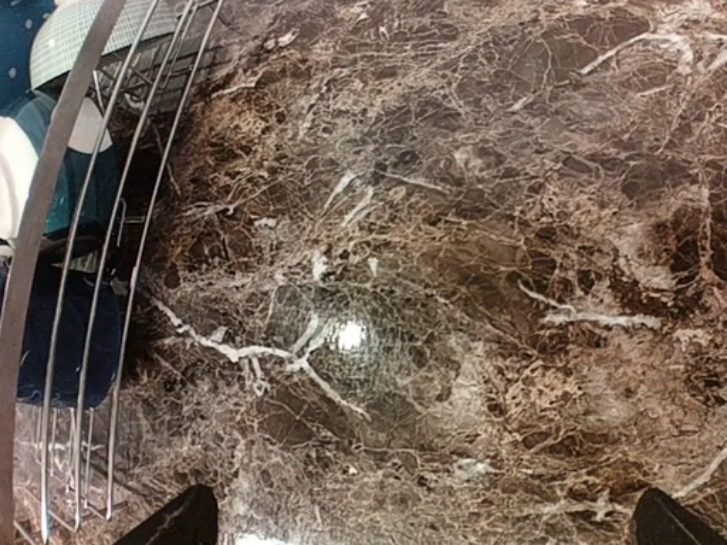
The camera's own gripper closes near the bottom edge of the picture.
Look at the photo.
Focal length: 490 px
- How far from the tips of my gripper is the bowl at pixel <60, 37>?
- The bowl at pixel <60, 37> is 31 cm away.
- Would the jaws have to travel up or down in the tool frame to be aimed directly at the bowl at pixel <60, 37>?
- The gripper should go up.
